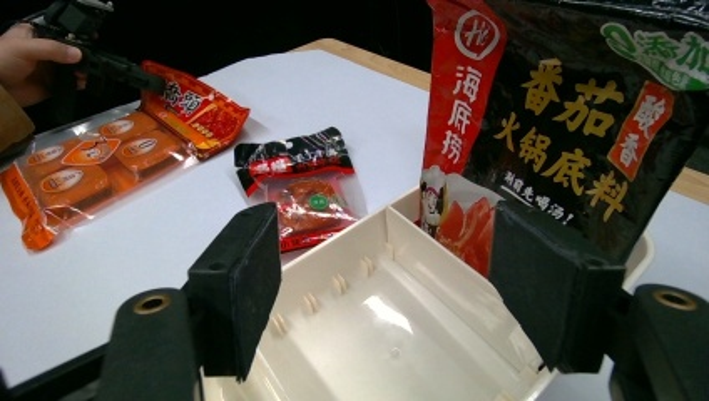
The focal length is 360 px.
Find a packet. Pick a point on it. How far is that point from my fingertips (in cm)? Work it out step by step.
Where the fingertips would meet: at (382, 221), depth ≈ 11.2 cm
Packet: at (293, 171), depth ≈ 36.6 cm
Forward = object depth - fingertip depth = 36.6 - 11.2 = 25.4 cm
Right of the fingertips ≈ -6.9 cm
Down from the fingertips ≈ -3.6 cm
Straight-line distance = √(forward² + right² + down²) = √(25.4² + (-6.9)² + (-3.6)²) = 26.6 cm
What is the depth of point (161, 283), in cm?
29.4
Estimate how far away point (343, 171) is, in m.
0.37
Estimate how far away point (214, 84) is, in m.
0.56
